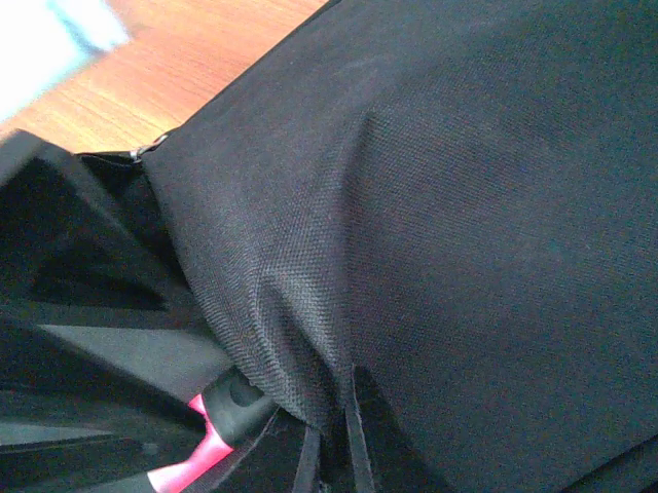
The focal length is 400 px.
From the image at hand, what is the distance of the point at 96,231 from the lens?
5.49 inches

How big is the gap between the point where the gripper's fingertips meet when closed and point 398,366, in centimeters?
3.9

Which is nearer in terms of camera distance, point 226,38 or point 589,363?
point 589,363

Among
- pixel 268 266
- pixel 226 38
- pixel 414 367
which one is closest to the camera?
pixel 268 266

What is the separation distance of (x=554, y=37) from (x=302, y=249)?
0.479ft

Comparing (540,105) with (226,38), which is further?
(226,38)

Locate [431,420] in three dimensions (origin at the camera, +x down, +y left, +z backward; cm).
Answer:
(5.8, -3.4, -13.2)

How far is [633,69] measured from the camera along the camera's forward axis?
166mm

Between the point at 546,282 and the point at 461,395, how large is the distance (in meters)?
0.05

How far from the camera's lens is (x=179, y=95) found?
37.4 centimetres

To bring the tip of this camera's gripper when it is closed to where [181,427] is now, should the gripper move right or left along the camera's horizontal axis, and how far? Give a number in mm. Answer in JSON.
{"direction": "left", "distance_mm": 44}

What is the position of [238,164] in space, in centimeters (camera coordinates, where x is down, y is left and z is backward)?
(-2.7, 3.0, -13.4)

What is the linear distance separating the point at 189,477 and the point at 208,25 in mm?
401

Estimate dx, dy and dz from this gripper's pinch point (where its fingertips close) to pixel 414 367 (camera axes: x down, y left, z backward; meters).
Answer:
(0.006, -0.027, -0.035)

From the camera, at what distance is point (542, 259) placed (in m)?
0.14

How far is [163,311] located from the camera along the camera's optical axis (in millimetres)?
162

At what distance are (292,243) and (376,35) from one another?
125mm

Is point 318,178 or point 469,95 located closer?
point 318,178

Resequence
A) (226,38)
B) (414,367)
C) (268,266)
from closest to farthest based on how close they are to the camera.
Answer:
1. (268,266)
2. (414,367)
3. (226,38)

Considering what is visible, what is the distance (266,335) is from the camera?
8.6 centimetres

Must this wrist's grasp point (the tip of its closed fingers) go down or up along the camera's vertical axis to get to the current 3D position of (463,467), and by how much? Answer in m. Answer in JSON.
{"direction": "down", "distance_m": 0.041}

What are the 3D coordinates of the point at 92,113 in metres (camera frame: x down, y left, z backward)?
(-0.133, 0.239, -0.402)

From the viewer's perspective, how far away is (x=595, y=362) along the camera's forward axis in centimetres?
14.5

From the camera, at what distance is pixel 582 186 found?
151 mm

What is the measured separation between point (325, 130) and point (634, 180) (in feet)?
0.40

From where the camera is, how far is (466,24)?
0.16m

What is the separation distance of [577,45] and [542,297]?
4.20 inches
